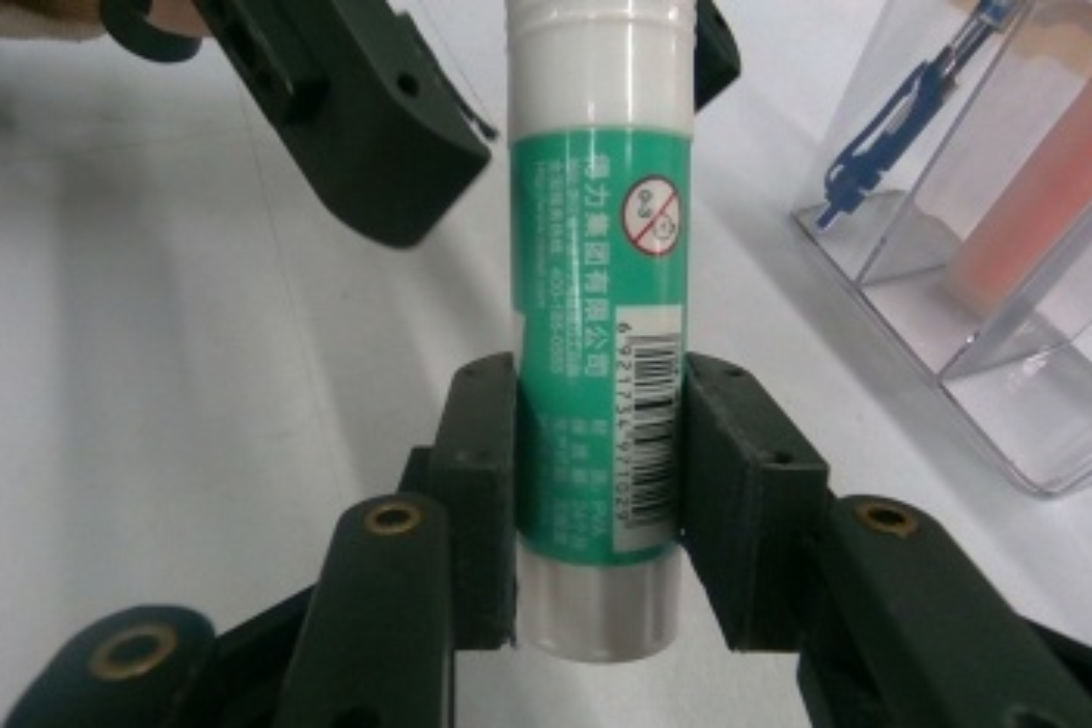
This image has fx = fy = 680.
- width of the green label seen at [598, 178]? No need to be exact.
- approx. 21 millimeters
- How much length does the green label seen at [598, 178] have? No need to be exact.
- approx. 55 millimeters
- What distance is the glue stick seen at [598, 51] from the camera at? No need to be exact.
- approx. 79 millimeters
